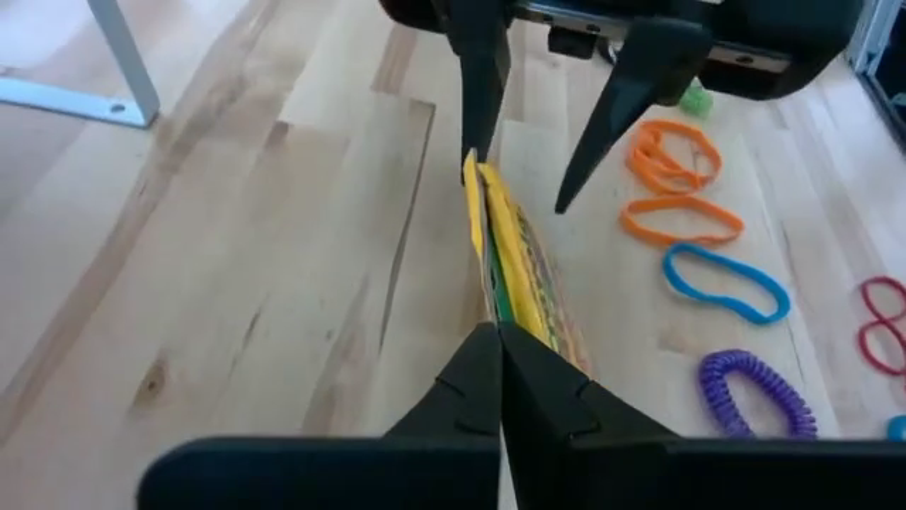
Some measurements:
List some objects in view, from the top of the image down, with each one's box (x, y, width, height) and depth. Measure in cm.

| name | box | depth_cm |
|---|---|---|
| white metal bracket | [0, 0, 160, 128] | 23.8 |
| orange rubber band | [620, 120, 125, 128] | 28.8 |
| green object | [487, 228, 28, 94] | 13.4 |
| blue rubber band | [663, 242, 128, 82] | 25.4 |
| red rubber band | [856, 276, 50, 101] | 23.9 |
| purple coiled wristband | [698, 350, 119, 89] | 21.6 |

